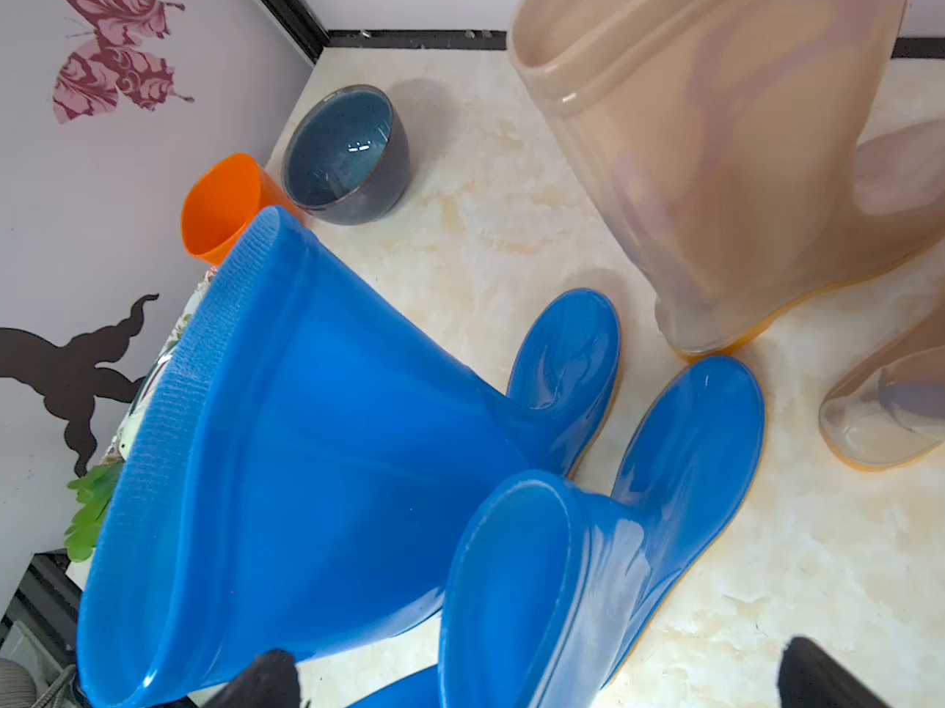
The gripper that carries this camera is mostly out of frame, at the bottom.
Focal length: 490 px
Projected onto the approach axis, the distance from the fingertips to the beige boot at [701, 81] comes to 6.0 in.
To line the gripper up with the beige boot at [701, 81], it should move 2.3 in to the right and 4.0 in up.
